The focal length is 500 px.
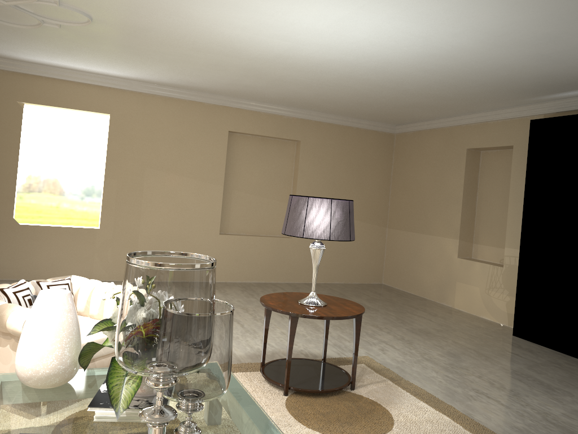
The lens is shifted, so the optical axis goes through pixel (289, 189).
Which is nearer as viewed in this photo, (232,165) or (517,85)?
(517,85)

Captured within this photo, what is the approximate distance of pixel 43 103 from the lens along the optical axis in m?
5.55

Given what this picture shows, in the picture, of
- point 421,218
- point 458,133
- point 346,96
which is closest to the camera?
point 346,96

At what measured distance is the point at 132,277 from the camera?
1.23 metres

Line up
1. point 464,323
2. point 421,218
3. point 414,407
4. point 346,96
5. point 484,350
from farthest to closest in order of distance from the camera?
point 421,218, point 346,96, point 464,323, point 484,350, point 414,407

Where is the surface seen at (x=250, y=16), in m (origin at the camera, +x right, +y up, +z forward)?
(-0.26, 1.18, 3.39)

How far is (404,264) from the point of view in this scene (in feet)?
23.0

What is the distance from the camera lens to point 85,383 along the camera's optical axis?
6.47m

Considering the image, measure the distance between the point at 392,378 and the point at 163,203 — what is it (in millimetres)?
3692

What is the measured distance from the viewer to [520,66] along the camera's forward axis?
13.0ft

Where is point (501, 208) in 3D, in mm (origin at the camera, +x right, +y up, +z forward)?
(2478, -210, 5828)

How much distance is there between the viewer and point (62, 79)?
5.62 metres

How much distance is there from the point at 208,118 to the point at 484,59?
3511mm

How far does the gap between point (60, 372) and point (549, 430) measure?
2.58m

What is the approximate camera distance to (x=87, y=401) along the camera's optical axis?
6.47 metres

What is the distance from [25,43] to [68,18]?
1.17 meters

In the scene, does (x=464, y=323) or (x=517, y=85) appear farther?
(x=464, y=323)

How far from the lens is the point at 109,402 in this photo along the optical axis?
72.9 inches

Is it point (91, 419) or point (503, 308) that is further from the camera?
point (91, 419)

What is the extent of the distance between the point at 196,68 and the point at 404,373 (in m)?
3.39

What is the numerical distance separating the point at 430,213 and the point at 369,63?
2953 mm

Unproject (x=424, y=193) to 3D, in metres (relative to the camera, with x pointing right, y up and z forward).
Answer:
(1.83, -0.05, 6.75)

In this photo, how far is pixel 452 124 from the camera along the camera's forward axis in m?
6.31
